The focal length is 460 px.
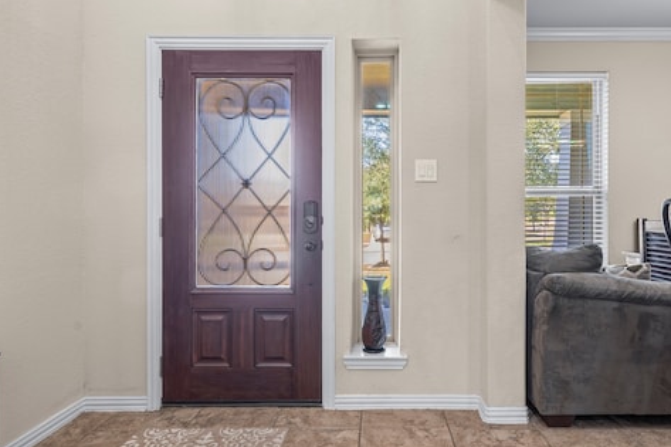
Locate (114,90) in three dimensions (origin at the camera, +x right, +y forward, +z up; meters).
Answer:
(-1.20, 2.68, 0.73)

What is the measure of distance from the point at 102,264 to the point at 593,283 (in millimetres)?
2577

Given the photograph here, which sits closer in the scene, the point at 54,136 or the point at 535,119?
the point at 54,136

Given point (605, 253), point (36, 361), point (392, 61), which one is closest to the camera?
point (36, 361)

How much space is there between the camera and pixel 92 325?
2.69 m

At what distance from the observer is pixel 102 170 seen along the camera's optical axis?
2.68m

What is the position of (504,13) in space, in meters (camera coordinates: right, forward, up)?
(0.87, 2.31, 1.08)

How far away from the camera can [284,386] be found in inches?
103

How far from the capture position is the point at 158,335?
267 centimetres

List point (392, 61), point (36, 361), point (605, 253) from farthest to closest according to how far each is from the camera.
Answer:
point (605, 253) → point (392, 61) → point (36, 361)

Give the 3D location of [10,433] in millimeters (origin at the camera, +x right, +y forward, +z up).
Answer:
(-1419, 2197, -925)

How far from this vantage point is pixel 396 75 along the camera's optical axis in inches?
109

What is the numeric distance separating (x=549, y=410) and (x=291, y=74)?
2.23 meters

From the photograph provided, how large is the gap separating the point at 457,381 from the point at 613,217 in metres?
2.79

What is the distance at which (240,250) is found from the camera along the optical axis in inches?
106

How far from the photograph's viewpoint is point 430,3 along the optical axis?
252 cm

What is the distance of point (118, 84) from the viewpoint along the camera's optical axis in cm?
268

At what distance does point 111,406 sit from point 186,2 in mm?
2262

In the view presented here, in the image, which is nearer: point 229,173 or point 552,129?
point 229,173

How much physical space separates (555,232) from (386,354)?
8.65ft

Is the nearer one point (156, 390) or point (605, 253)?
point (156, 390)

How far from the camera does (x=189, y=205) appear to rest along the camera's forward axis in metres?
2.68

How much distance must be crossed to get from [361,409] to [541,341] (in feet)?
3.41
